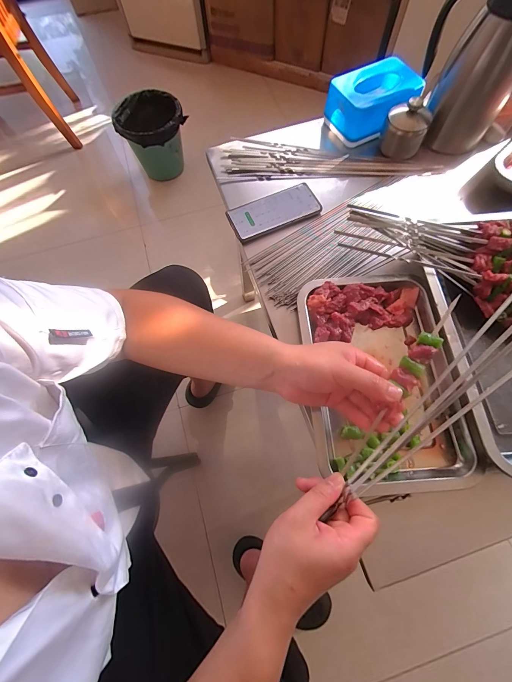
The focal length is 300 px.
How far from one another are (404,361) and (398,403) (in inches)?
1.86

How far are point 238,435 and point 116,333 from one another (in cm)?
67.5

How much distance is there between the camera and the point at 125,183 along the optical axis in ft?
4.574

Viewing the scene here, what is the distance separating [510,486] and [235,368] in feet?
1.300

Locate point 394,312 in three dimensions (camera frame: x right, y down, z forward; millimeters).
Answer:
(217, -44, 473)

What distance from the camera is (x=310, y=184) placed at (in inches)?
23.75

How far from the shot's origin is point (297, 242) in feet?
1.764

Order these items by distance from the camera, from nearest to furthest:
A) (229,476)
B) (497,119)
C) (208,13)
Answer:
(497,119)
(229,476)
(208,13)

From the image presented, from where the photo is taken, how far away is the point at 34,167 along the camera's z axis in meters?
1.413

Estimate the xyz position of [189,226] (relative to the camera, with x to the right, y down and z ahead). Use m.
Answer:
(-0.288, -0.499, 1.309)

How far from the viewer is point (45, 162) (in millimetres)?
1424

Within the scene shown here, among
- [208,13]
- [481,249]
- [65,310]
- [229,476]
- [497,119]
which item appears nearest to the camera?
[65,310]

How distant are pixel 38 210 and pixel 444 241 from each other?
159.0 cm

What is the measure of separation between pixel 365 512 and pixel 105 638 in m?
0.297

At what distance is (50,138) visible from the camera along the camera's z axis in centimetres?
150.5

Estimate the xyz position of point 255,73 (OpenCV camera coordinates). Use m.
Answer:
(-0.001, -1.462, 1.642)

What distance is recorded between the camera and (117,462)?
464 mm

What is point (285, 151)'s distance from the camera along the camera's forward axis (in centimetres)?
62.2

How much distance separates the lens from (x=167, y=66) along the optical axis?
1.805 m

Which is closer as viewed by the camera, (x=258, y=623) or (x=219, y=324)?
(x=258, y=623)

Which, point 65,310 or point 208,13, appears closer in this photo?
point 65,310

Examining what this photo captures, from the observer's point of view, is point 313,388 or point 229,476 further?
point 229,476

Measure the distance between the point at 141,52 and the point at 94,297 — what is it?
2.300 metres
